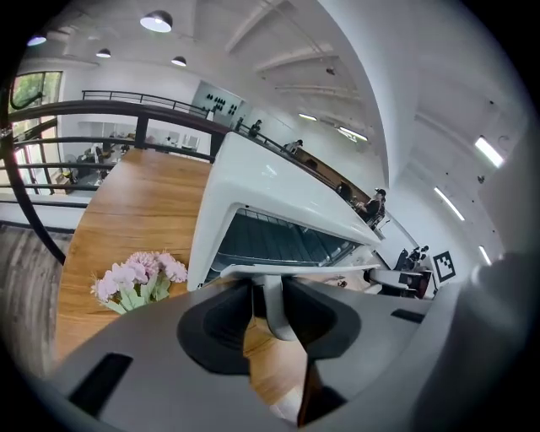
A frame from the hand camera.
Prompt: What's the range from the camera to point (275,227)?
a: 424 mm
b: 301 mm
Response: a: 424 mm

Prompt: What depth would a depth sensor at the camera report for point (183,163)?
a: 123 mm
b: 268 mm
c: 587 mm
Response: c: 587 mm

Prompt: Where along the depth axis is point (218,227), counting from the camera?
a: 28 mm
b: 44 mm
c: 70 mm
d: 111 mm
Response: d: 111 mm

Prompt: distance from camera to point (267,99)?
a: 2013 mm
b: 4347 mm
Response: b: 4347 mm

